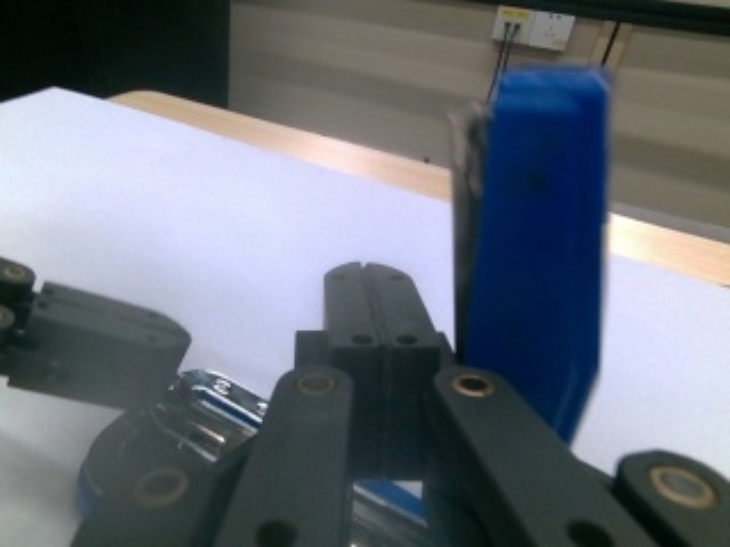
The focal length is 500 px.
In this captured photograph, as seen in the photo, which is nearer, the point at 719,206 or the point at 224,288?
the point at 224,288

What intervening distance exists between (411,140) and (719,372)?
1277 mm

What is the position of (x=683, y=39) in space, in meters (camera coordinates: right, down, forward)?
(0.696, -0.515, 1.156)

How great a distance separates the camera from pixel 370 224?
0.29m

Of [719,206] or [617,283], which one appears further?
[719,206]

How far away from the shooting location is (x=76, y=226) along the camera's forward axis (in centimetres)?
25.4

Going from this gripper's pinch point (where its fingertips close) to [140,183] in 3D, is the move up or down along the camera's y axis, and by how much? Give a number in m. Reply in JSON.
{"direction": "up", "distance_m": 0.065}

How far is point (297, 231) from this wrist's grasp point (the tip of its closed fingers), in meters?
0.17

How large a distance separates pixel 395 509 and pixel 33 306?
4.10 inches

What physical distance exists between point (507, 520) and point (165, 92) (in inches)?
43.51

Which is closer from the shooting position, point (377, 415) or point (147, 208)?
point (377, 415)

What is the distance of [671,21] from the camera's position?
44.21 inches

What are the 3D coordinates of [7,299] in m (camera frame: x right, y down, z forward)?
(-0.093, 0.007, 0.119)

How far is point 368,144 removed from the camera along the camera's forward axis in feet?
4.84

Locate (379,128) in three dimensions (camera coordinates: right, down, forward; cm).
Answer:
(4.0, -41.9, 144.2)

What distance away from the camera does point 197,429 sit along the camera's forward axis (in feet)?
0.44

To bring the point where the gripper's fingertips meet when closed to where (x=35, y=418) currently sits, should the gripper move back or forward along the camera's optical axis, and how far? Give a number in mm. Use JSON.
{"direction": "forward", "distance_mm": 47}

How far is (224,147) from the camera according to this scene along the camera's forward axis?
356mm

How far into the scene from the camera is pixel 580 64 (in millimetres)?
1229

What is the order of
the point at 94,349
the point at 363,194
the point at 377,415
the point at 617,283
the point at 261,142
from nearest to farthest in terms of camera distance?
the point at 377,415
the point at 94,349
the point at 617,283
the point at 363,194
the point at 261,142

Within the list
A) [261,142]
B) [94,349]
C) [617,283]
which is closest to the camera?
[94,349]

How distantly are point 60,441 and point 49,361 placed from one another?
2.28 inches

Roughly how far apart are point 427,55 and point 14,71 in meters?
0.95

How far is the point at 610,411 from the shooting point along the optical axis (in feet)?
0.65

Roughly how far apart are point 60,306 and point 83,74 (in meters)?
0.86

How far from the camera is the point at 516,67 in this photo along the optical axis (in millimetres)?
1256

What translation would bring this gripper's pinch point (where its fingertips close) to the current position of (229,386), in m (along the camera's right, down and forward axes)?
(-0.043, 0.029, 0.048)
